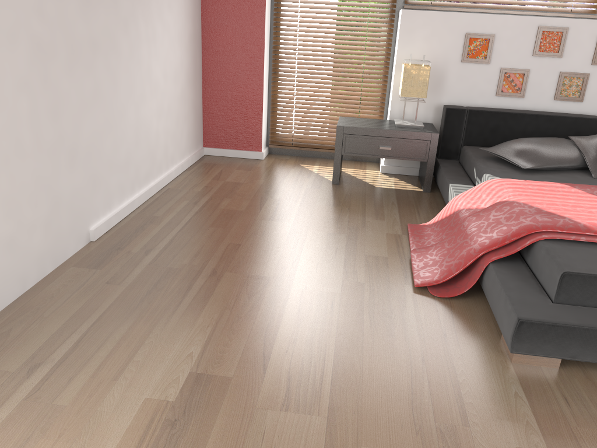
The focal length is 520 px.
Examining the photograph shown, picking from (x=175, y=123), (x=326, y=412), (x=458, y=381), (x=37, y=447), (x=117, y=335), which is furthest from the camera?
(x=175, y=123)

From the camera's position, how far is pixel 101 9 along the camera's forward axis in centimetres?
248

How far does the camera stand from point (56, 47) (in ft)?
7.05

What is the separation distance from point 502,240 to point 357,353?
84 cm

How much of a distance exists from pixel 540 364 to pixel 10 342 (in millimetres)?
1839

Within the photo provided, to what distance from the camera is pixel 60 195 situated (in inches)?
89.9

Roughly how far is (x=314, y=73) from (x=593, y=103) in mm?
2077

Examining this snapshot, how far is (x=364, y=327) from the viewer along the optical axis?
1986 mm

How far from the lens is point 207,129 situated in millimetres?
4267

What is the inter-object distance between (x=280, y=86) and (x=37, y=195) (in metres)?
2.59

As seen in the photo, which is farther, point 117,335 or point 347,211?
point 347,211

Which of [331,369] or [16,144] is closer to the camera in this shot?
[331,369]

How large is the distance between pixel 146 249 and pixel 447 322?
1450 mm

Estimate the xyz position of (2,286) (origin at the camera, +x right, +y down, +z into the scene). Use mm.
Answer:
(-1119, 234, 1952)

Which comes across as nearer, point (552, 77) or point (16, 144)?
point (16, 144)

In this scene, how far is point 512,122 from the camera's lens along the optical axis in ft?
12.0

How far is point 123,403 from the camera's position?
153 cm

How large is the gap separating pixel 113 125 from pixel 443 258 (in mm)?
1811

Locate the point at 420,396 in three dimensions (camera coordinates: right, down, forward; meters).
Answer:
(0.38, 0.54, 1.63)

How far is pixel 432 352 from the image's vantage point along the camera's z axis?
6.09 feet

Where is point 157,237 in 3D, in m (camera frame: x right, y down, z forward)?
(-0.73, 0.07, 2.68)

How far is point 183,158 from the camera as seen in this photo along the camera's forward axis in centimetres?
386

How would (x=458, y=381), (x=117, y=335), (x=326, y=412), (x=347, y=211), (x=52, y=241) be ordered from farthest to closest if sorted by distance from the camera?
1. (x=347, y=211)
2. (x=52, y=241)
3. (x=117, y=335)
4. (x=458, y=381)
5. (x=326, y=412)
